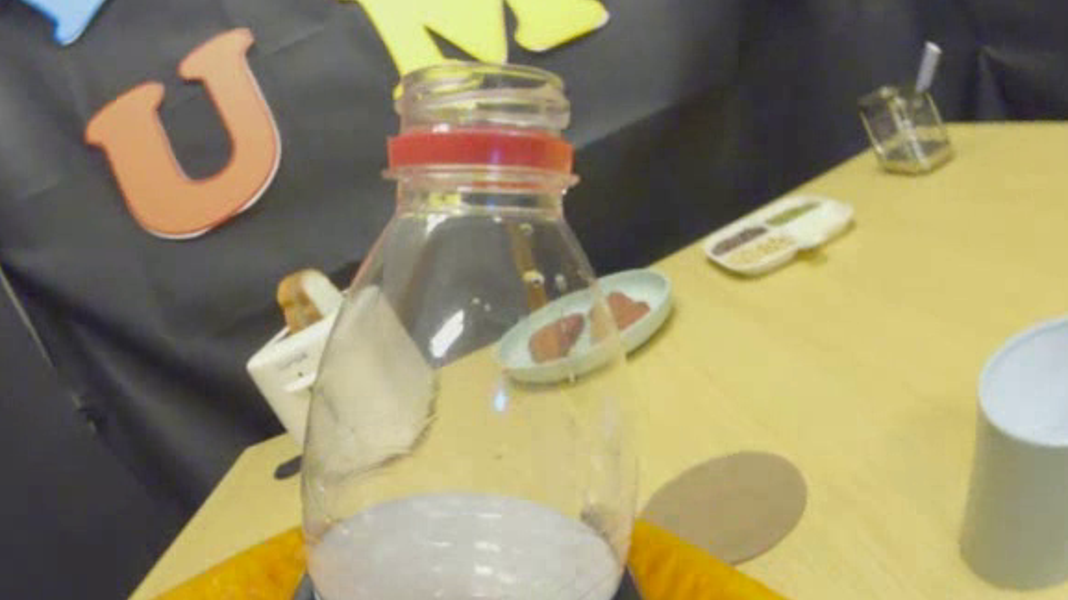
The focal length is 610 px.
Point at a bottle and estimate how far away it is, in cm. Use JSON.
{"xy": [471, 478], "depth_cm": 8.5}
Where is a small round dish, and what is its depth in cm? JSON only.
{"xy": [643, 287], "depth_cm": 61.0}
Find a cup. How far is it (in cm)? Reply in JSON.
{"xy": [898, 112], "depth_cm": 55.0}
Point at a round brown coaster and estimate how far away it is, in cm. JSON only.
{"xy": [726, 506], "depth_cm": 27.7}
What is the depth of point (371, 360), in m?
0.090
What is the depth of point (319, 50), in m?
0.810
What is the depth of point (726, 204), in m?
0.806
